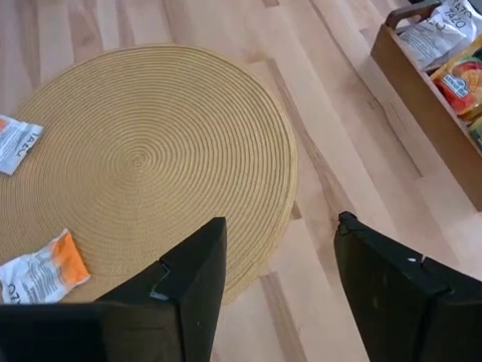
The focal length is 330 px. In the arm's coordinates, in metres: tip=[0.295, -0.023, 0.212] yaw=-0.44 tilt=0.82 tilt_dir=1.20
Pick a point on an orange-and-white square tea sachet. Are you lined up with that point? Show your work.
Orange-and-white square tea sachet: at (41, 275)
Where the gripper would land if lowered vertically: (283, 303)
Gap right in the picture ≈ -0.233 m
Gap up in the picture ≈ 0.022 m
Picture right, in the arm's axes = (cos(yaw), sin(yaw)) = (cos(-0.44), sin(-0.44)) = (0.905, -0.426)
Picture up, in the arm's axes = (-sin(yaw), cos(yaw)) = (0.426, 0.905)
Move = gap right * picture right + gap up * picture up = -0.233 * (0.905, -0.426) + 0.022 * (0.426, 0.905) = (-0.201, 0.119) m
Target = tip + move = (0.295, -0.023) + (-0.201, 0.119) = (0.094, 0.096) m
Distance to move = sqrt((-0.201)^2 + 0.119^2) = 0.234 m
Lined up (within 0.02 m)? 0.234 >= 0.02, so no
